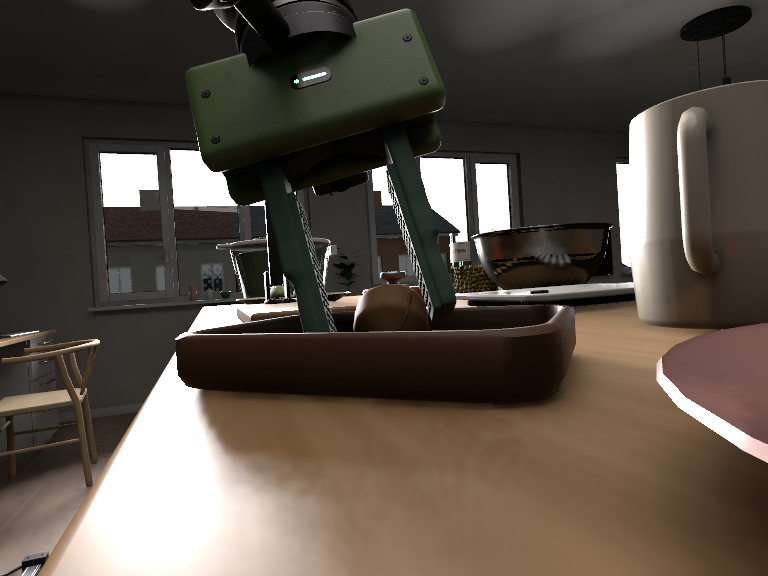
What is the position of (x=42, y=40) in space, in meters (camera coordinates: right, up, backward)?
(-2.105, 1.526, -2.957)

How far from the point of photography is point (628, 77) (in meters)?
4.113

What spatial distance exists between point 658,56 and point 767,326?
14.888 feet

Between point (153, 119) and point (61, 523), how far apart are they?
10.367 feet

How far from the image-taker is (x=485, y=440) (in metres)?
0.110

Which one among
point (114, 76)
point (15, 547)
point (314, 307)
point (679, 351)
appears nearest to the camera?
point (679, 351)

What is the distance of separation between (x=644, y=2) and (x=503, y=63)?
1.003m

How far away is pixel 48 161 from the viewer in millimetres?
3752

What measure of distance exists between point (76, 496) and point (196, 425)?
109.16 inches

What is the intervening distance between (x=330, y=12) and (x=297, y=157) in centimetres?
6.8

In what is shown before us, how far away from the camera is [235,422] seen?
0.452 feet

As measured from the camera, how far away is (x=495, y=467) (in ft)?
0.308

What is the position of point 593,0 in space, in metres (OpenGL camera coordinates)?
(1.266, 1.738, -2.899)

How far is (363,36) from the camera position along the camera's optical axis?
219 mm

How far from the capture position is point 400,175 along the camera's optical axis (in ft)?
0.693

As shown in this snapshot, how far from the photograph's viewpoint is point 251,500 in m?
0.086

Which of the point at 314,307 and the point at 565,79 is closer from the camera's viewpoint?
the point at 314,307

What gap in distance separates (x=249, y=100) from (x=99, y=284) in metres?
4.322

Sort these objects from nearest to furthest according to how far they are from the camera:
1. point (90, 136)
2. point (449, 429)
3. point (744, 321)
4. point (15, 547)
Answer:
point (449, 429), point (744, 321), point (15, 547), point (90, 136)

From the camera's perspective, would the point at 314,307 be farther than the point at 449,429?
Yes

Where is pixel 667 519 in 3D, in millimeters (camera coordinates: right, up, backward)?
(42, -34, -71)

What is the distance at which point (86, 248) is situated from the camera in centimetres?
383.3

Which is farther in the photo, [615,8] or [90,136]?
[90,136]
